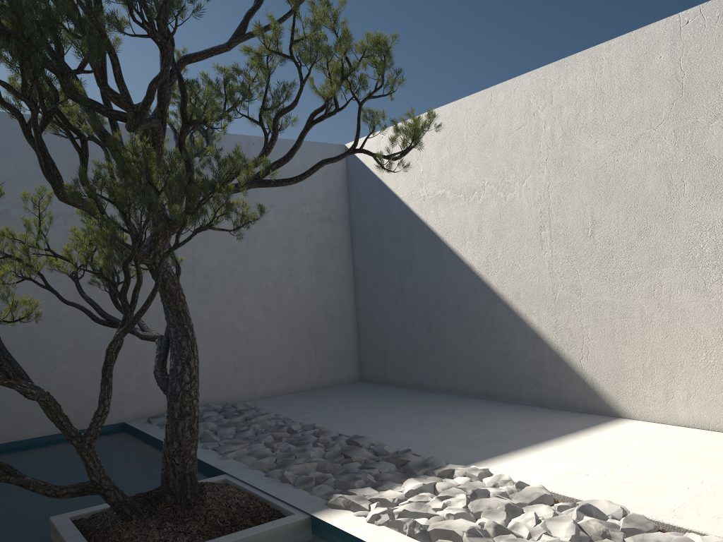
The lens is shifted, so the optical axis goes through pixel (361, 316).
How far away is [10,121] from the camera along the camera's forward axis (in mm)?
5235

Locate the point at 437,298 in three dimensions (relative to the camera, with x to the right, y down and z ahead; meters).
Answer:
(0.75, -0.18, 6.17)

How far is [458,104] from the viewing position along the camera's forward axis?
573 centimetres

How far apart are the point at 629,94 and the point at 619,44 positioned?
0.37m

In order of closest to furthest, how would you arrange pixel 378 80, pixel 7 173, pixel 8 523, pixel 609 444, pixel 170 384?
1. pixel 378 80
2. pixel 170 384
3. pixel 8 523
4. pixel 609 444
5. pixel 7 173

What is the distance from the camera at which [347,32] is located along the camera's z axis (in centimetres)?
256

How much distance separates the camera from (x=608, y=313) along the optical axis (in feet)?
15.4

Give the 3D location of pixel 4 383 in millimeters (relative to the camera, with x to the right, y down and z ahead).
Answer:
(-1346, 254, 2356)

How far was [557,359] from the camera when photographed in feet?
16.7

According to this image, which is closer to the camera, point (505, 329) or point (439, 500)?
point (439, 500)

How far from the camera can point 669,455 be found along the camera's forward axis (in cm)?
365

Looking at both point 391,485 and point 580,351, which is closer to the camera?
point 391,485

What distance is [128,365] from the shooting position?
5791mm

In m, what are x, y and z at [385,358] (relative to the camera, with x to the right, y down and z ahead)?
(0.27, 0.46, 6.92)

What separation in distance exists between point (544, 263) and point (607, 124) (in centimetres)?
115

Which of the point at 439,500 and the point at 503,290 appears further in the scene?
the point at 503,290

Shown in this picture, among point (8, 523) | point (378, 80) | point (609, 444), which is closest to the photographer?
point (378, 80)

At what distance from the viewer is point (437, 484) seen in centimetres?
336

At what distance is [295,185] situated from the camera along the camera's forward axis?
683cm

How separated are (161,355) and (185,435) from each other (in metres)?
0.44

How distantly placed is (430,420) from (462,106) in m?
2.86

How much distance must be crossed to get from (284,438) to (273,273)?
2515 millimetres

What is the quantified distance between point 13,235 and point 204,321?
302cm
